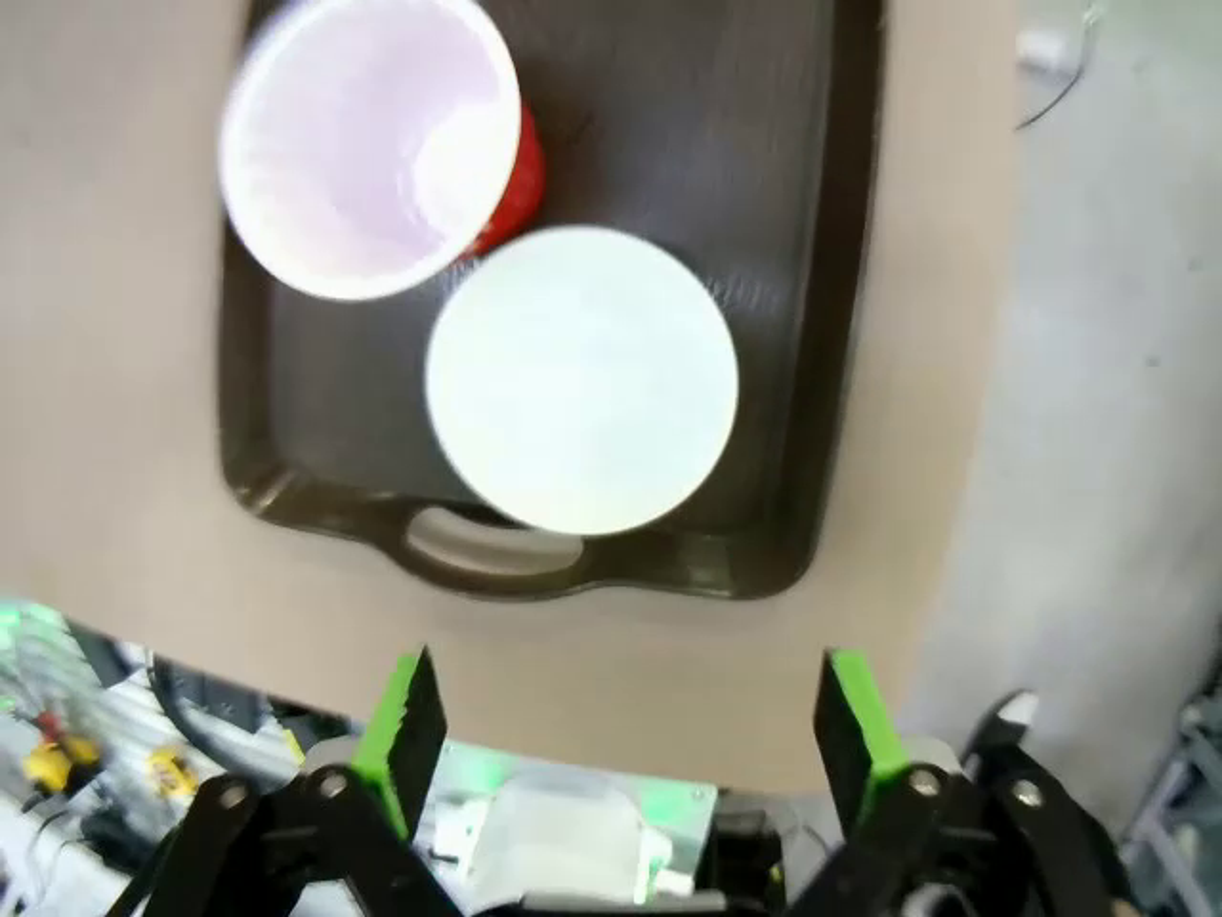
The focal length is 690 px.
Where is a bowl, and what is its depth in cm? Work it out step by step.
Location: (583, 379)
Opposite edges: (466, 275), (697, 487)
Size in pixels = √((697 - 466)² + (487 - 275)²) = 314 px
Real size ≈ 11.5 cm
Distance = focal length · real size / size in pixels = 690 · 11.5 / 314 = 25.3 cm
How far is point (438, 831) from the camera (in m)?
0.59
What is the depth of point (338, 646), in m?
0.37
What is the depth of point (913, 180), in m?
0.26
